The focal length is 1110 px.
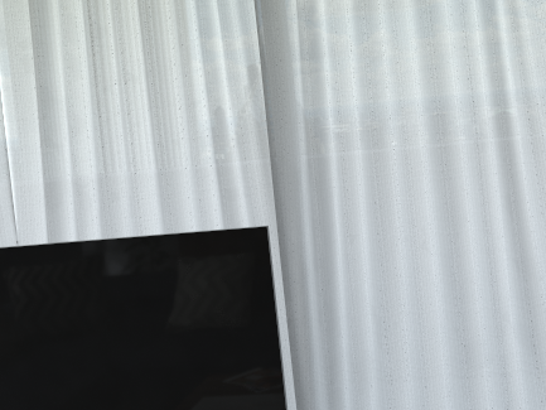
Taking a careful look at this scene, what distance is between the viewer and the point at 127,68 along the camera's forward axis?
14.5 feet

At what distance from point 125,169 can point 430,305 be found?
1.32m

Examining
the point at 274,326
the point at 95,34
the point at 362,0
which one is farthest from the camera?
the point at 95,34

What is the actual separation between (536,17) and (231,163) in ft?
4.27

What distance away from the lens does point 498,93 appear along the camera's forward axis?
158 inches

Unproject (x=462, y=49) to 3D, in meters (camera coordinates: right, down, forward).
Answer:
(0.70, -0.57, 4.08)

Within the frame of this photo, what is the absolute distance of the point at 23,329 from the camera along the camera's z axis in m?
3.16

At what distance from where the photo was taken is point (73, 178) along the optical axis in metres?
4.52

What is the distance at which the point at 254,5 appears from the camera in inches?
168

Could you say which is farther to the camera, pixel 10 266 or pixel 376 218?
pixel 376 218

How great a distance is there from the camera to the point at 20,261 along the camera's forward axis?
10.3 ft

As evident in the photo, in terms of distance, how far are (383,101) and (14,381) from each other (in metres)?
1.75

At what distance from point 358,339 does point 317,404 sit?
308 mm

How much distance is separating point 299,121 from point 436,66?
0.59 metres

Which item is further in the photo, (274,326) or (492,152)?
(492,152)

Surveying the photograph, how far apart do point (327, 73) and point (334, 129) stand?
22 centimetres

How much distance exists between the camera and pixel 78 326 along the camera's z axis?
10.2ft

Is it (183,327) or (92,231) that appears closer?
(183,327)

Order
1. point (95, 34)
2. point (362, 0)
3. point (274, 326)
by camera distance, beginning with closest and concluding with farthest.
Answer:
point (274, 326), point (362, 0), point (95, 34)

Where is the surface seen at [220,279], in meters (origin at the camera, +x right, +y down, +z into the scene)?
(-0.14, 0.19, 3.01)

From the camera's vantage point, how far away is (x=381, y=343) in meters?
4.27

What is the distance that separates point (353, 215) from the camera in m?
4.27

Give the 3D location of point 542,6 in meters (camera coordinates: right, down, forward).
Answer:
(0.99, -0.72, 3.98)
